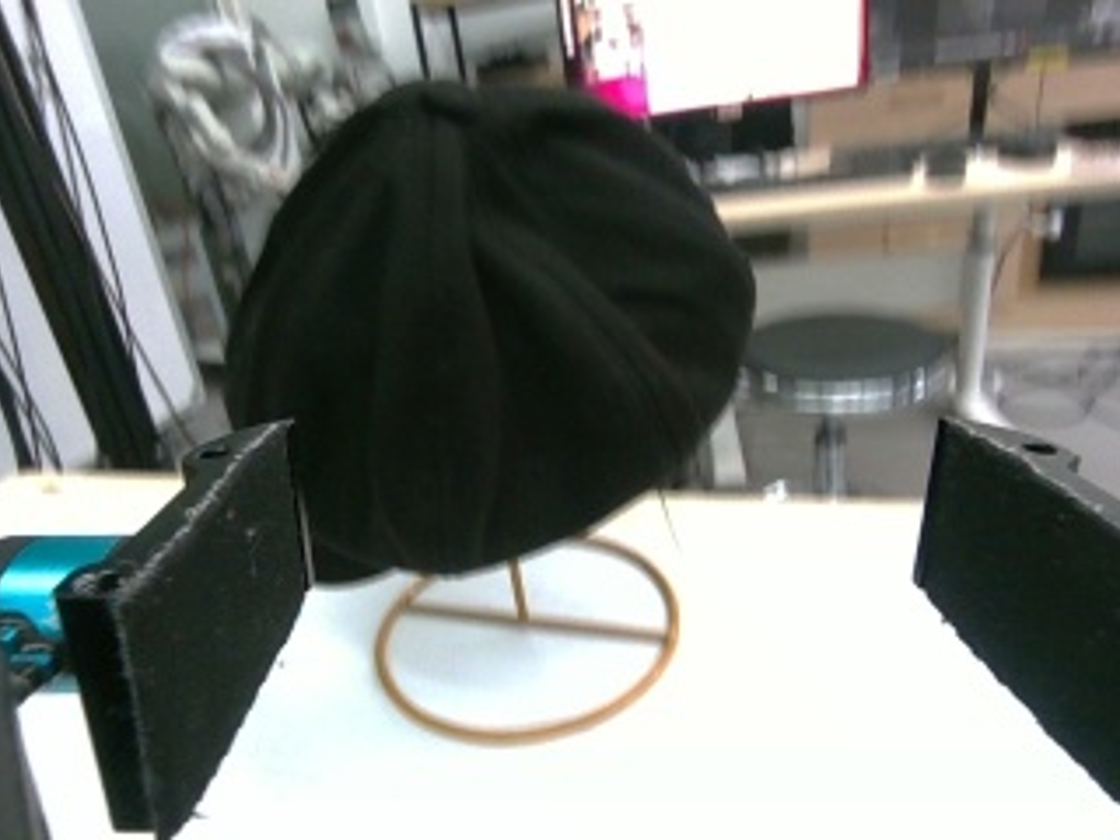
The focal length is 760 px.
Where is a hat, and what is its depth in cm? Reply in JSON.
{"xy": [488, 337], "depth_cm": 24.3}
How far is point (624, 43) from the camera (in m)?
1.558
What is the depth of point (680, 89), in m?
1.577
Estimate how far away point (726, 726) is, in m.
0.319
